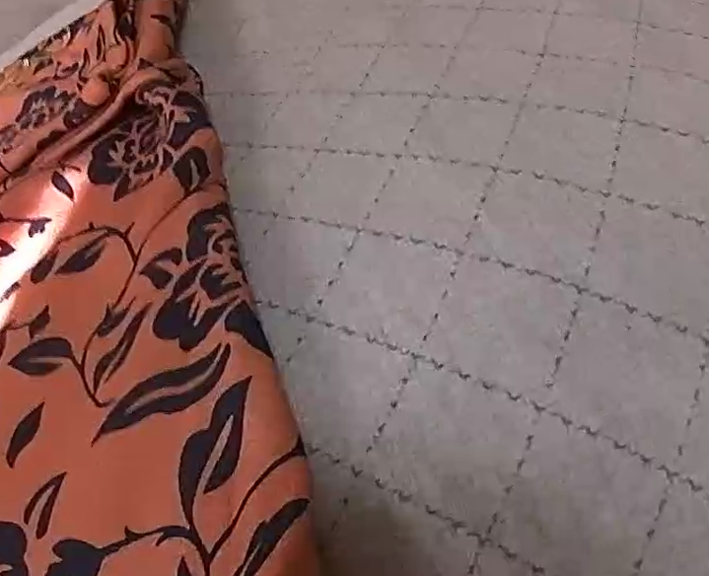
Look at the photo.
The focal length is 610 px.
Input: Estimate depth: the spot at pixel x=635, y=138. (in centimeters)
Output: 17.3
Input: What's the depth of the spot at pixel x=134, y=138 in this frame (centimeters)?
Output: 26.9
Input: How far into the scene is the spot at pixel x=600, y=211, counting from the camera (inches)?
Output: 6.3
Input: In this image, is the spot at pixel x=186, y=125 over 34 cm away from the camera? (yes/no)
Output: no
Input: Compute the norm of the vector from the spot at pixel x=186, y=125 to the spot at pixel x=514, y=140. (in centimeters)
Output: 12.8
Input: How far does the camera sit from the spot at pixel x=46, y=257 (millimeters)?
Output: 241
